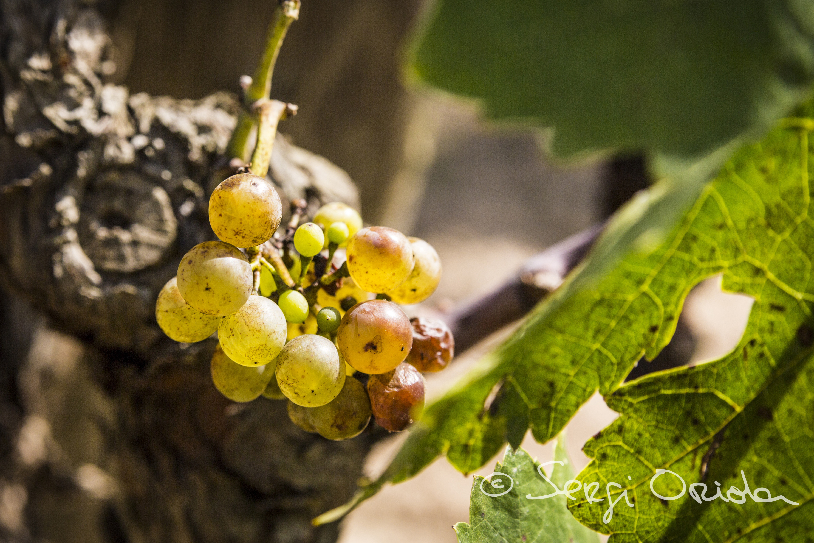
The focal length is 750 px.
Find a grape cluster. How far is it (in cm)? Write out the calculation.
Pixel: (309, 312)
Edges: (192, 248), (439, 370)
Span in pixels = sqrt((439 - 192)**2 + (370 - 248)**2) = 275 px
True span ~ 5.2 cm
Distance from the camera = focal length * true span / span in pixels = 750 * 5.2 / 275 = 14.2 cm
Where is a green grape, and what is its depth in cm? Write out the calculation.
Pixel: (374, 336)
Edges: (342, 354), (408, 318)
Span in pixels = sqrt((408 - 342)**2 + (354 - 318)**2) = 75 px
True span ~ 1.3 cm
Distance from the camera = focal length * true span / span in pixels = 750 * 1.3 / 75 = 13.0 cm
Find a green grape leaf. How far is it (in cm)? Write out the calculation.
Pixel: (542, 352)
Edges: (327, 522), (737, 144)
Span in pixels = sqrt((737 - 327)**2 + (522 - 144)**2) = 558 px
True span ~ 9.9 cm
Distance from the camera = focal length * true span / span in pixels = 750 * 9.9 / 558 = 13.3 cm
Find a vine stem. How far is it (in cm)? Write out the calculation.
Pixel: (268, 132)
Edges: (256, 174), (277, 100)
Span in pixels = sqrt((277 - 256)**2 + (174 - 100)**2) = 77 px
True span ~ 1.6 cm
Distance from the camera = focal length * true span / span in pixels = 750 * 1.6 / 77 = 15.6 cm
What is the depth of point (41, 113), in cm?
19.6
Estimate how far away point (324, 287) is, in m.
0.151
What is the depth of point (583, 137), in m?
0.095
